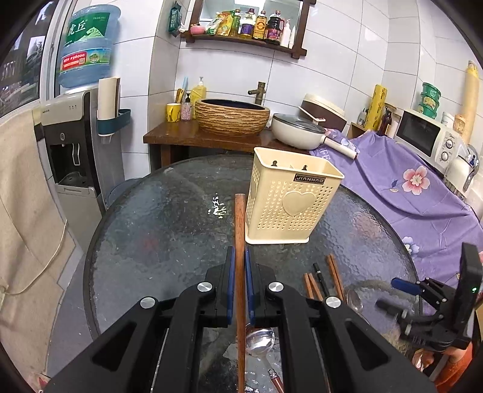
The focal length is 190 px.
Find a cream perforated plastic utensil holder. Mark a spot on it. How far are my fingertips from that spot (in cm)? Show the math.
Where the fingertips would meet: at (240, 251), depth: about 13.1 cm
Cream perforated plastic utensil holder: at (289, 198), depth: about 27.4 cm
Forward = object depth - fingertip depth = 27.4 - 13.1 = 14.3 cm
Right of the fingertips: about 7.3 cm
Down from the fingertips: about -4.2 cm
Straight-line distance = sqrt(forward^2 + right^2 + down^2) = sqrt(14.3^2 + 7.3^2 + (-4.2)^2) = 16.6 cm
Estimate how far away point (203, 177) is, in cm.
49.3
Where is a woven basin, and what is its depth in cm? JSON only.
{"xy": [219, 116], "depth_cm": 74.0}
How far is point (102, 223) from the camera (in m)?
0.297
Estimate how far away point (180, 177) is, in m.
0.480
